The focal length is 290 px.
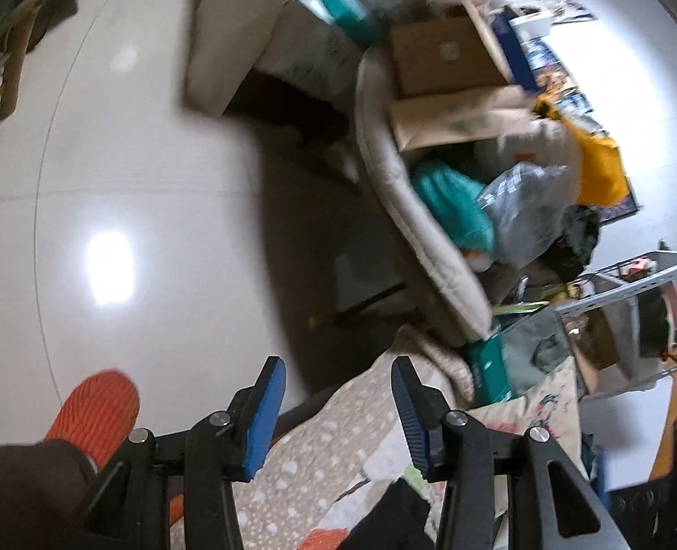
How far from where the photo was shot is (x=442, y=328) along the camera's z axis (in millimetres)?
570

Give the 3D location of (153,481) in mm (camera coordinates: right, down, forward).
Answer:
(-47, 51, 46)

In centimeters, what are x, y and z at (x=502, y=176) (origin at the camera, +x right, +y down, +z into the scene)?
(37.2, -22.9, 54.8)

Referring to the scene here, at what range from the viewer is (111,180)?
45.7 centimetres

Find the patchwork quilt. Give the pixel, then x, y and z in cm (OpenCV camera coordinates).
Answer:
(322, 449), at (-2.0, 21.5, 30.6)

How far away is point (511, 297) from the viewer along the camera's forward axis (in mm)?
832

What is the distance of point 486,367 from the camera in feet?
1.920

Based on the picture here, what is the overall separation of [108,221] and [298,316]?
55.5 cm

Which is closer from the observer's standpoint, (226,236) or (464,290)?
(464,290)

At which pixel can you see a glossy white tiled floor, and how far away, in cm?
(108,208), 44.5 cm

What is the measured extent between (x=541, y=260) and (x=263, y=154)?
1063 mm

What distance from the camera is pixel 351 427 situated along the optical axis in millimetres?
352

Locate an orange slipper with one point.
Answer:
(95,412)

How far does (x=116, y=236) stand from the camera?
452mm

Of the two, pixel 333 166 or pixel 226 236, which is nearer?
pixel 226 236

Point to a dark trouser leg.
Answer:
[16,496]

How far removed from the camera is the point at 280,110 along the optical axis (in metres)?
0.871

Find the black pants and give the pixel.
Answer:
(387,533)

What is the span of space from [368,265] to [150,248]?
839mm

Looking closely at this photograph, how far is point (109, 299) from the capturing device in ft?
1.352

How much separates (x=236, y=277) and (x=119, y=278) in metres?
0.292

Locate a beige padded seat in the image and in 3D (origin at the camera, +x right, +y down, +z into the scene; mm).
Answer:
(415, 236), at (149, -76, 540)
